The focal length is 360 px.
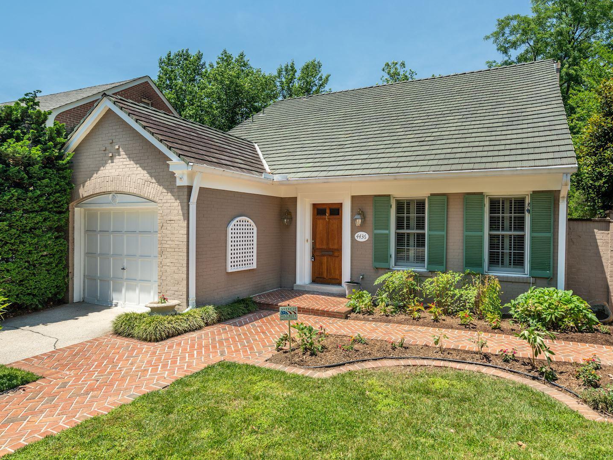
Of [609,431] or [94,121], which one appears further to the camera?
[94,121]

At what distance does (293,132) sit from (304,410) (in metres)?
10.5

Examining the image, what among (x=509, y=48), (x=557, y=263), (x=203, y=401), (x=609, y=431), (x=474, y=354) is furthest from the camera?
(x=509, y=48)

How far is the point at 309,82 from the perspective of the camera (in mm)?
29813

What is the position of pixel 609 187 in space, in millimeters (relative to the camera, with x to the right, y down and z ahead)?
(11739, -1646, 12484)

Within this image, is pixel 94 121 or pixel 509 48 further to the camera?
pixel 509 48

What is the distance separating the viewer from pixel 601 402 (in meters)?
3.83

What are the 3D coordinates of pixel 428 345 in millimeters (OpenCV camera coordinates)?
(2213, 2066, 6189)

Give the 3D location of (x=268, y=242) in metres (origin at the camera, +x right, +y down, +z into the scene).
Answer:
(-1.03, 0.36, 10.52)

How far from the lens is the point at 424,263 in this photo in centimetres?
909

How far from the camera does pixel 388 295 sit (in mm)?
9077

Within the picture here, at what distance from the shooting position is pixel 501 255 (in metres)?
8.22

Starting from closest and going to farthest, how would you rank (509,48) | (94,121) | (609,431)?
(609,431) → (94,121) → (509,48)

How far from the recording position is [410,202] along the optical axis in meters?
9.31

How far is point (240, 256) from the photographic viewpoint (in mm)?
9517

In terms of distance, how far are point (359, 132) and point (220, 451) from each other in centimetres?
985

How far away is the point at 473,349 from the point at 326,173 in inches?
232

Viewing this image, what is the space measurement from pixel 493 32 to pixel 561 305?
83.0 feet

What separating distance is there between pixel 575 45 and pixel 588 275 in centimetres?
2264

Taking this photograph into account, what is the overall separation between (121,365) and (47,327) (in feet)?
11.1

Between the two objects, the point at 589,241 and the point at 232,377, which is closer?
the point at 232,377

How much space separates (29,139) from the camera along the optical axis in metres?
9.50

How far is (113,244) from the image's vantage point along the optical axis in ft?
32.5
